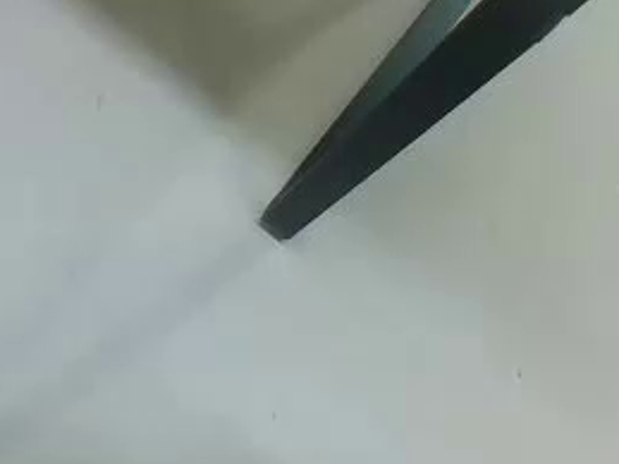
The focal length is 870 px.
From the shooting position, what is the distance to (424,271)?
27.1 centimetres

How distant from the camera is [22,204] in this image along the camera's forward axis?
25.0 cm

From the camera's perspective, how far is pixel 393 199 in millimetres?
274

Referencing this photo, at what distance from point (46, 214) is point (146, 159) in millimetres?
35

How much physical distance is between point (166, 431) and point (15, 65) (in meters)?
0.123

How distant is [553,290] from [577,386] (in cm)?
3.2

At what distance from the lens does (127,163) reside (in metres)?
0.259

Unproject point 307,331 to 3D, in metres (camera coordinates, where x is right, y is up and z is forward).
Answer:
(0.000, -0.029, 0.259)

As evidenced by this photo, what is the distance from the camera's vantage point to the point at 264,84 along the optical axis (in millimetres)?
274

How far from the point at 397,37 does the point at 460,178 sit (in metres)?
0.051

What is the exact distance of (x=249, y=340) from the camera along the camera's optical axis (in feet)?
0.836

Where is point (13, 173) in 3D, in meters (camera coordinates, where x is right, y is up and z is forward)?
(-0.088, 0.018, 0.251)

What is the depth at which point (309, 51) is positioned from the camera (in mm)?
280

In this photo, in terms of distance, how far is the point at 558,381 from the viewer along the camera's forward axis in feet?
0.893

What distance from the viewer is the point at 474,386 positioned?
0.873 ft

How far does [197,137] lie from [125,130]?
2.2 centimetres

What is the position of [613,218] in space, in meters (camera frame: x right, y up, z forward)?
(0.105, 0.005, 0.288)

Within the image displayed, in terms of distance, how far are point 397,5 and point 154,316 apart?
0.133m
